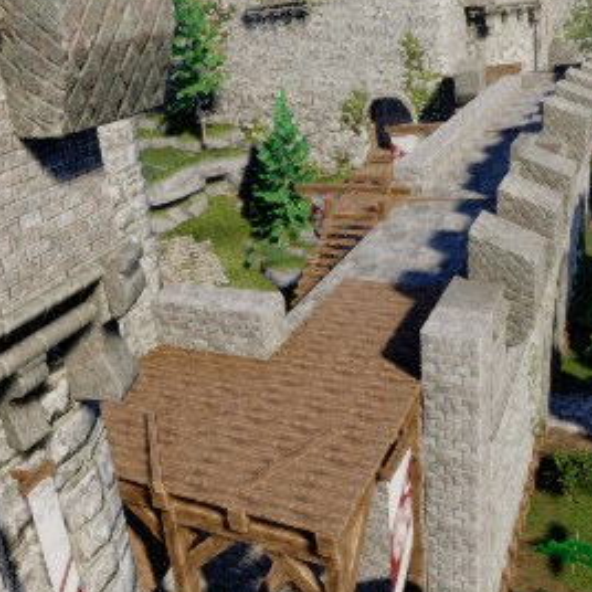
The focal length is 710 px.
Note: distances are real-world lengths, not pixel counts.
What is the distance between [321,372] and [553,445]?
17083 millimetres

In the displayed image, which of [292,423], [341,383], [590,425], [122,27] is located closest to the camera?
[122,27]

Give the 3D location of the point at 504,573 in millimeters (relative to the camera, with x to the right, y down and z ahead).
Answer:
(5616, 7590, 20109)

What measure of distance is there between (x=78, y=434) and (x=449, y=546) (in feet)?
30.0

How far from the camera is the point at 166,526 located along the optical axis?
35.4 feet

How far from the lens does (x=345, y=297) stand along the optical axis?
16.1 metres

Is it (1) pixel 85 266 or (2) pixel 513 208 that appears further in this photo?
(2) pixel 513 208

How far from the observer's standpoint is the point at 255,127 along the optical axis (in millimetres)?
45971

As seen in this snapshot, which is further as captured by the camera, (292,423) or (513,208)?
(513,208)

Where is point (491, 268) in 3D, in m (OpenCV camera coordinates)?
(3.58, -0.53, 13.57)

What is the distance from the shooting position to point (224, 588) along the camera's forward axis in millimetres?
17056

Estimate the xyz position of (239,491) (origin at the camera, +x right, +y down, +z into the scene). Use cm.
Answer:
(-85, 278, 1011)

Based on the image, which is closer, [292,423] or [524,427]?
[292,423]

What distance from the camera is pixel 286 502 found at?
9860 mm

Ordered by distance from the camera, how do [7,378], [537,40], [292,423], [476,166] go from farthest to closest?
[537,40], [476,166], [292,423], [7,378]

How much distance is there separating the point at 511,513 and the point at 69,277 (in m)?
19.1

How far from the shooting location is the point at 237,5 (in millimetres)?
43914

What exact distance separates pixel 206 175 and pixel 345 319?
28093mm

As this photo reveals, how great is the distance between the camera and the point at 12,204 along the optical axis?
5.15m

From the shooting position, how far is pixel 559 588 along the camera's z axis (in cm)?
2097

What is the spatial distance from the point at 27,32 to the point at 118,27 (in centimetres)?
68

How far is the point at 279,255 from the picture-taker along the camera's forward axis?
37806 mm

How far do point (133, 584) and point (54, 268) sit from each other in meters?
4.31
